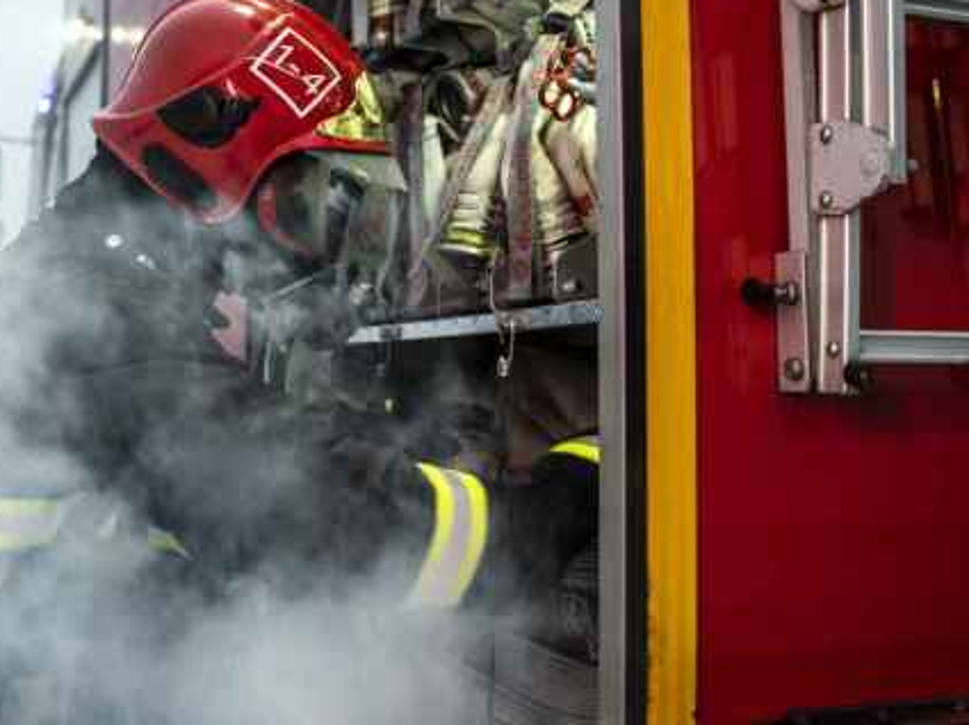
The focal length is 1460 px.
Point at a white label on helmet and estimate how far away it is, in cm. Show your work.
Position in the image: (297, 71)
Edges: (267, 46), (327, 96)
Apparent size = √((327 - 267)² + (96 - 46)²) = 78 px
Actual size ≈ 8.6 cm
Depth = focal length · actual size / apparent size = 1460 · 8.6 / 78 = 161.0 cm
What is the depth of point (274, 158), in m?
1.614
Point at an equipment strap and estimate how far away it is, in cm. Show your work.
Position in the image: (523, 174)
Edges: (516, 299), (536, 39)
Apparent size = √((536 - 516)² + (299 - 39)²) = 261 px
Actual size ≈ 33.0 cm
Depth = focal length · actual size / apparent size = 1460 · 33.0 / 261 = 184.6 cm
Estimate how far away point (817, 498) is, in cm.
129.0
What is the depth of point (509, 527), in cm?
152.0
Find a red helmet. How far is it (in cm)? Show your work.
Position in the image: (235, 96)
Edges: (99, 135), (361, 62)
Apparent size = √((361 - 99)² + (135 - 62)²) = 272 px
Actual size ≈ 30.2 cm
Depth = focal length · actual size / apparent size = 1460 · 30.2 / 272 = 162.1 cm
